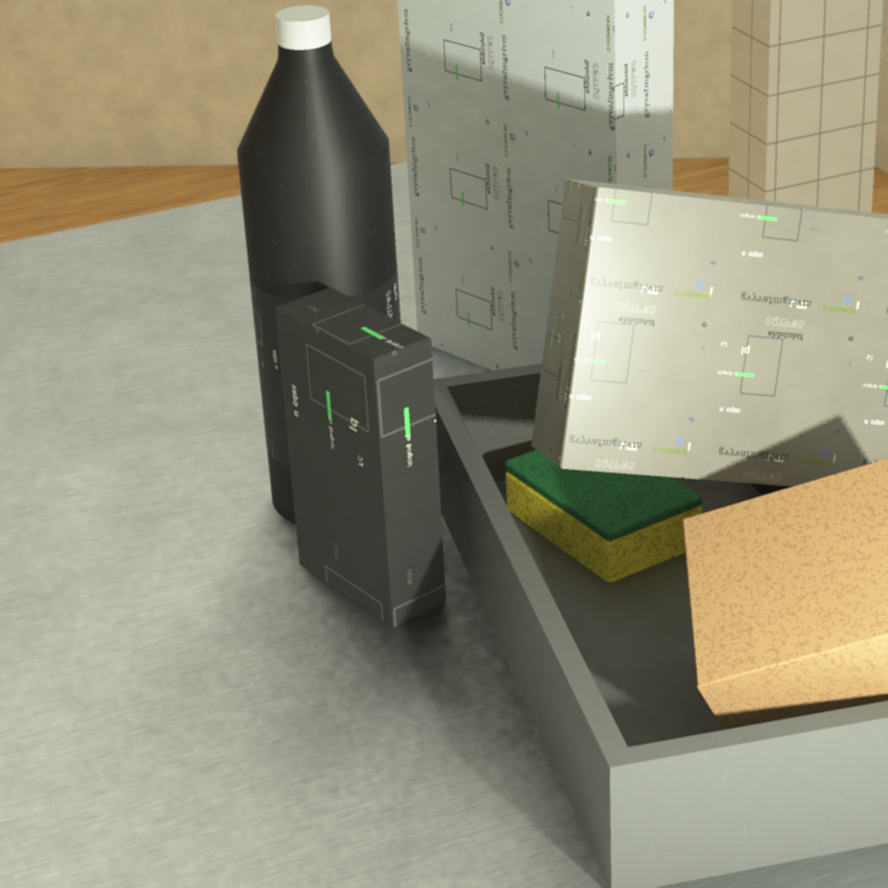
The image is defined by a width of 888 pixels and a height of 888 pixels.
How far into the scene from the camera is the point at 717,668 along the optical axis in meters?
1.013

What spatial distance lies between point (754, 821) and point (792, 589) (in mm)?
114

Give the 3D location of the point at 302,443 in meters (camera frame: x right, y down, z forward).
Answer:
(-0.081, 0.000, 1.207)

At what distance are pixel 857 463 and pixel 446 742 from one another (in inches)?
10.75

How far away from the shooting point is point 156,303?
5.240ft

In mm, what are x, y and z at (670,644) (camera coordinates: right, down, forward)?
(125, 110, 1165)

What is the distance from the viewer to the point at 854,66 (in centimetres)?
243.6

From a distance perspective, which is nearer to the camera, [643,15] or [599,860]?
[599,860]

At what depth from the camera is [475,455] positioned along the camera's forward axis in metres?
1.214

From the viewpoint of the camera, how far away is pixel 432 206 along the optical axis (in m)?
1.451

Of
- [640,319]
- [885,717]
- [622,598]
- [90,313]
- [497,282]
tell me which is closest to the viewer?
[885,717]

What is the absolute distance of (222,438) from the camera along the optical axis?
4.609ft

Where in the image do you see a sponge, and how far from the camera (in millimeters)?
[601, 513], 1223 millimeters

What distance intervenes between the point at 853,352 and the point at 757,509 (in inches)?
5.08

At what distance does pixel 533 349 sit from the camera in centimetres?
143.2

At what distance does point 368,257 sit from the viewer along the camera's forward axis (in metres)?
1.219

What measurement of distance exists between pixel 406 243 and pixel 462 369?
0.228 meters

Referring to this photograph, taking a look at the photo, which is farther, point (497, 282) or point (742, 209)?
point (497, 282)
